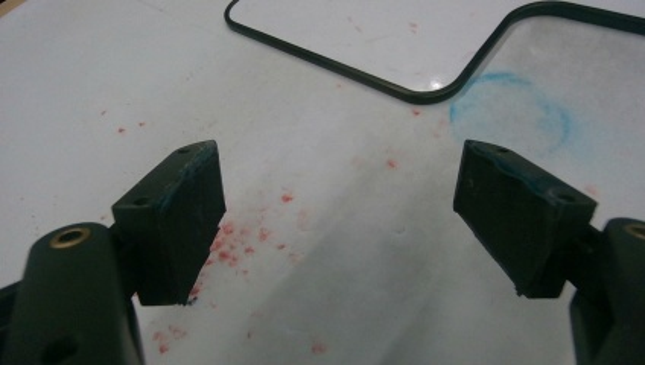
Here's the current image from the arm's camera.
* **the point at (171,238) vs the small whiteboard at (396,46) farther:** small whiteboard at (396,46)
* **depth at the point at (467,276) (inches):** 4.3
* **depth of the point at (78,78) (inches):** 8.5
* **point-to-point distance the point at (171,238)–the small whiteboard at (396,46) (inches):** 5.6
